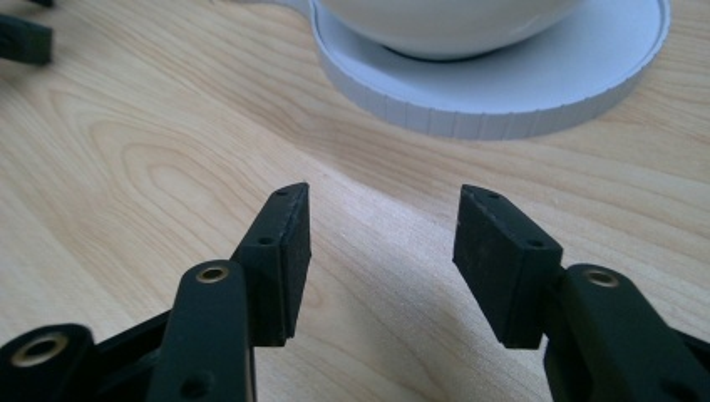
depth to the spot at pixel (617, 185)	135 mm
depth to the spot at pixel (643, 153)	141 mm
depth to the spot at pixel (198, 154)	165 mm
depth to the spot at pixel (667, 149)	141 mm
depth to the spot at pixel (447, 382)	107 mm
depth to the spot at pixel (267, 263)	70 mm
